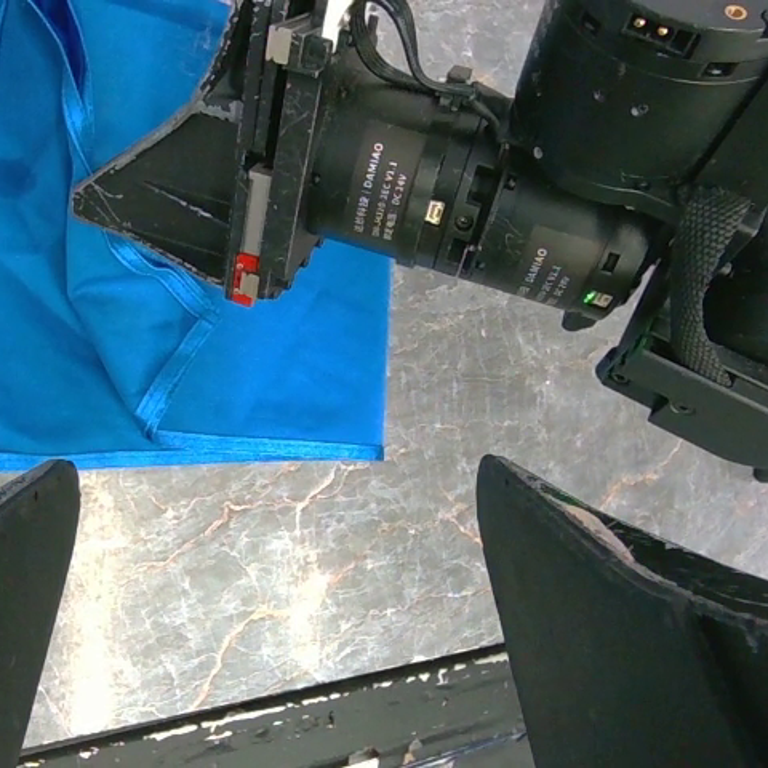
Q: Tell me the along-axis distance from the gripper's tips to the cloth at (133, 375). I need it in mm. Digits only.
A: 146
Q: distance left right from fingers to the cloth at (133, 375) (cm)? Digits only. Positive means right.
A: -7
